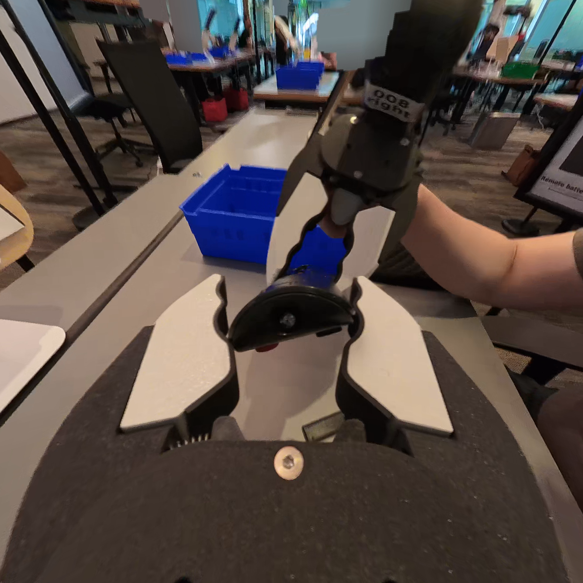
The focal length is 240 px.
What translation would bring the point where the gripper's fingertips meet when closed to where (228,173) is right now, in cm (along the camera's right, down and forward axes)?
(-13.9, -25.3, 39.6)

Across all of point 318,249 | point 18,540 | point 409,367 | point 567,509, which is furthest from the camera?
point 318,249

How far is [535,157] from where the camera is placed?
2353 millimetres

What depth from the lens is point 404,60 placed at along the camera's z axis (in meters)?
0.121

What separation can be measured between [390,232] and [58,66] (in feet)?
3.188

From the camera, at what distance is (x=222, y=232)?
16.38 inches

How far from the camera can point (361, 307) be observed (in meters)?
0.101

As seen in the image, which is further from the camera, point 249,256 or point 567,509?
point 249,256

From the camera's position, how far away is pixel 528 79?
9.791 ft

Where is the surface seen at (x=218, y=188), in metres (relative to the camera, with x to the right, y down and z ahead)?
(-0.152, -0.213, 0.506)

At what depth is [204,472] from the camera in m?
0.048

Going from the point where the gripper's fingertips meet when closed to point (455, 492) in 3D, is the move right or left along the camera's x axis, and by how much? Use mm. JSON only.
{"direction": "right", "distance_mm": 32}

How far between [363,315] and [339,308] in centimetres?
1.1

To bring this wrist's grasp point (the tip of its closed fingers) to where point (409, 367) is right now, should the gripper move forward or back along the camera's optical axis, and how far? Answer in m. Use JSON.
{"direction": "back", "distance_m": 0.069}

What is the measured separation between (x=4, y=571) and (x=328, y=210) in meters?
0.234

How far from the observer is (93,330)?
34.5 cm

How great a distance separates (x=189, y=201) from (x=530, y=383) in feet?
2.276

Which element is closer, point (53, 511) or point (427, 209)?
point (53, 511)

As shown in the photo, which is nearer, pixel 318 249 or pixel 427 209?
pixel 427 209

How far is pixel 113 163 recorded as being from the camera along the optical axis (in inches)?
103.90

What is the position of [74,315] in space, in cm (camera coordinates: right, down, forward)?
(-32.2, 3.5, 36.3)

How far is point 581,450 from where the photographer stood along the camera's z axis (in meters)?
0.305

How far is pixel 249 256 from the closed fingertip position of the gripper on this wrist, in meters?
0.320

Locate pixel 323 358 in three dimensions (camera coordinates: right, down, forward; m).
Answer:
(0.043, 0.089, 0.327)

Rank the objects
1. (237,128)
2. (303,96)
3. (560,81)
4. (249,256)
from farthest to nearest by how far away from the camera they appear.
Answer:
(560,81), (303,96), (237,128), (249,256)

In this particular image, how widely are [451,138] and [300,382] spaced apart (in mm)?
4891

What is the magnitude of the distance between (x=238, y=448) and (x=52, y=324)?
1.464ft
